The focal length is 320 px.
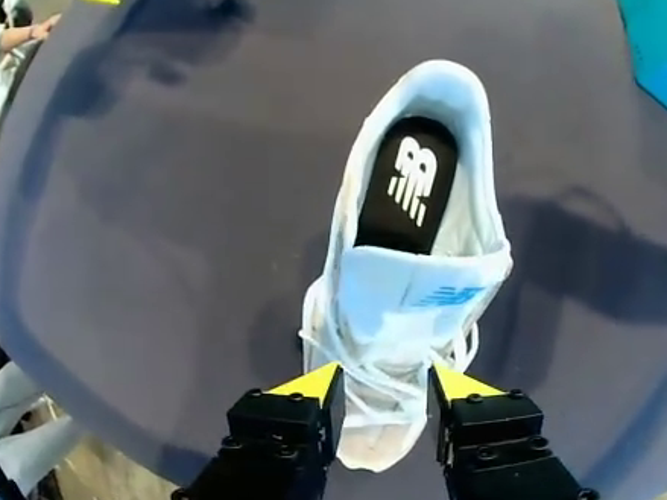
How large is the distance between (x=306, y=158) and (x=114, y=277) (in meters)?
0.231

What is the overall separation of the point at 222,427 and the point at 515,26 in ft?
1.742

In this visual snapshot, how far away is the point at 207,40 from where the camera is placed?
0.914 ft

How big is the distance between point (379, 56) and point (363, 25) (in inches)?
1.84

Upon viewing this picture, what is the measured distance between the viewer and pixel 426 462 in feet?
0.813

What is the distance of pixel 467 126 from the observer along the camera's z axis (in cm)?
17.8

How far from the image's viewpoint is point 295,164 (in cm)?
26.6

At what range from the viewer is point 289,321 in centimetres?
26.2

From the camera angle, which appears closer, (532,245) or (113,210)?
(532,245)

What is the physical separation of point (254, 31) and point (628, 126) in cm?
45.2

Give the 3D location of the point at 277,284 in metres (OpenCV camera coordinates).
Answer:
(-0.047, 0.029, 0.263)

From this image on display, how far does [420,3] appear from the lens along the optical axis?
26.5 cm

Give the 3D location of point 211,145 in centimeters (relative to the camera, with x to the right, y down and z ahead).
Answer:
(-11.6, -9.5, 27.2)

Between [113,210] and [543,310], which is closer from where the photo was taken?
[543,310]

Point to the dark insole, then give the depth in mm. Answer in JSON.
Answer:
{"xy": [407, 186], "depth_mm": 215}

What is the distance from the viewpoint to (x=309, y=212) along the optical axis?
264 millimetres

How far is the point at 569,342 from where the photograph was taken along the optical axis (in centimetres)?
24.3

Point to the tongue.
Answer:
[415, 286]
